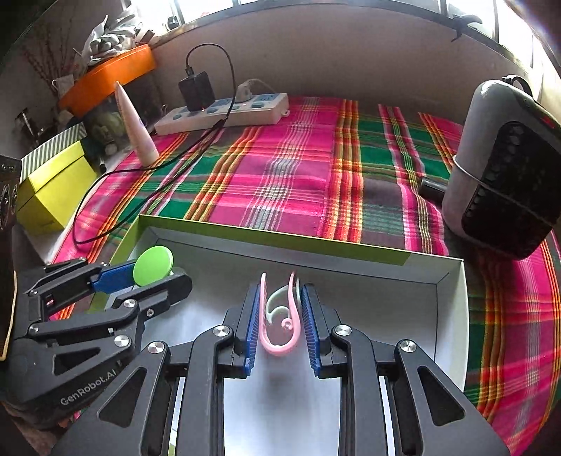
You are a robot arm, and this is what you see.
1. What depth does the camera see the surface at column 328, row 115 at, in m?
It's roughly 0.279 metres from the lens.
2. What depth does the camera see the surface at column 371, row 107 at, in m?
It's roughly 0.292 metres from the lens.
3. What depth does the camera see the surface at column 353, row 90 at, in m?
It's roughly 0.332 metres from the lens.
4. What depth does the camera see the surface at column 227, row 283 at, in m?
It's roughly 0.146 metres from the lens.
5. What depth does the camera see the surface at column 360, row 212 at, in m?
It's roughly 0.168 metres from the lens.
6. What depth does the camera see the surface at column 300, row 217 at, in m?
It's roughly 0.173 metres from the lens.
